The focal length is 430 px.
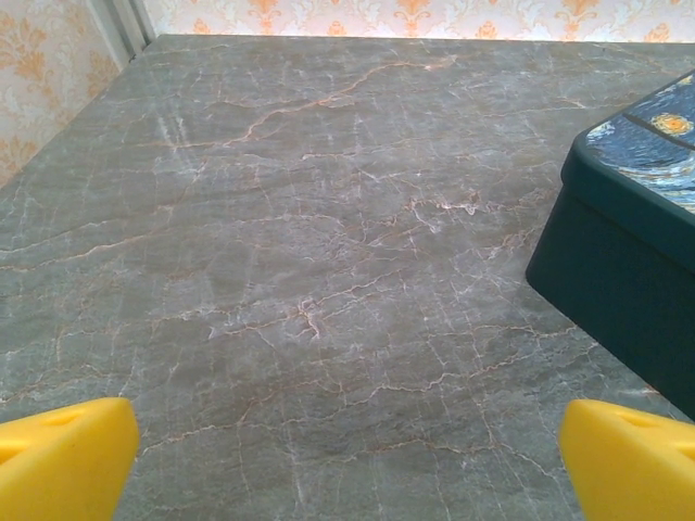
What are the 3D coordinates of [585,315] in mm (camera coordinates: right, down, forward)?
(104, 23, 180)

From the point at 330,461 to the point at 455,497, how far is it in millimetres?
46

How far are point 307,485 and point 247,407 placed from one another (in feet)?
0.13

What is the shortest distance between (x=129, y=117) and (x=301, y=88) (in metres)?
0.13

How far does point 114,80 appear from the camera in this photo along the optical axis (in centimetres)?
36.4

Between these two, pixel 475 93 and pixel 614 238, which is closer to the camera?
pixel 614 238

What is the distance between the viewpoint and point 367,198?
0.25 m

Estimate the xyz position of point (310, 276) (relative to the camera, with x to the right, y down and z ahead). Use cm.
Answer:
(-1.6, 0.7, 21.5)

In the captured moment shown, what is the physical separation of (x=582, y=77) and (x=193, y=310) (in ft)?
1.06

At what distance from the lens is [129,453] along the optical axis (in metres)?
0.09

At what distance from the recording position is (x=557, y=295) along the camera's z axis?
190 millimetres

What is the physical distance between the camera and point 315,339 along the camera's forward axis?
0.19 metres

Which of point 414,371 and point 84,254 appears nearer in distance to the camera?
point 414,371

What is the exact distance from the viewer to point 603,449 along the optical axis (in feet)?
0.26

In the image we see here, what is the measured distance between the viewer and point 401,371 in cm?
17.9

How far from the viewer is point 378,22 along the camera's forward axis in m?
0.40

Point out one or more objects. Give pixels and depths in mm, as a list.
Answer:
- starry box (635, 250): 145 mm

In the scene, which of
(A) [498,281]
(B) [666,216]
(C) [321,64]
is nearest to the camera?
(B) [666,216]
